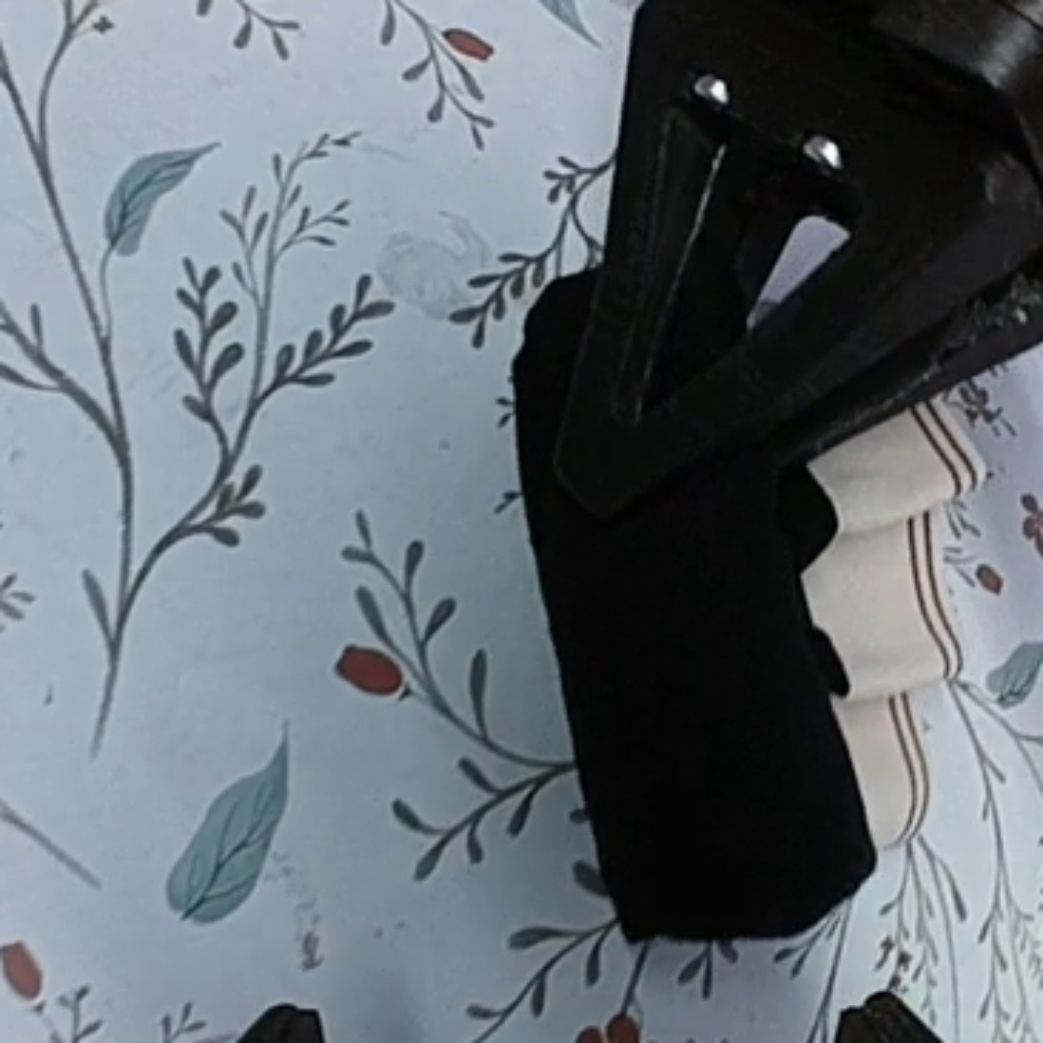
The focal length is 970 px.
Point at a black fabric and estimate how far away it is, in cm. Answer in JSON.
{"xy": [693, 671], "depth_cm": 14.3}
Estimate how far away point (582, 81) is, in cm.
19.8
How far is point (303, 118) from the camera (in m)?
0.165
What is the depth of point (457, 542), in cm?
15.9
